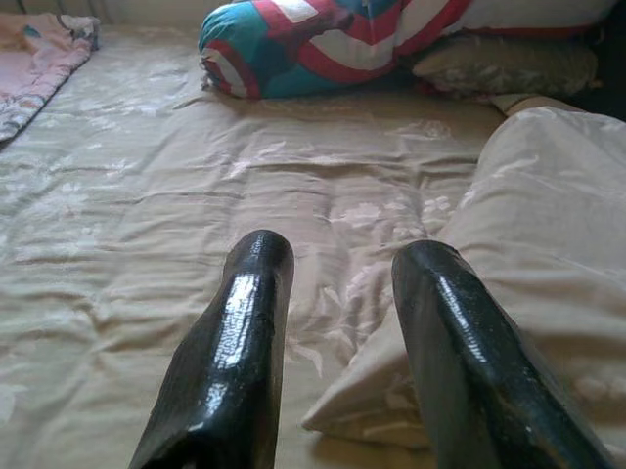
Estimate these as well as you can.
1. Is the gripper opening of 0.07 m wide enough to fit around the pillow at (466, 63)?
no
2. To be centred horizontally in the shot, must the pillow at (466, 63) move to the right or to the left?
left
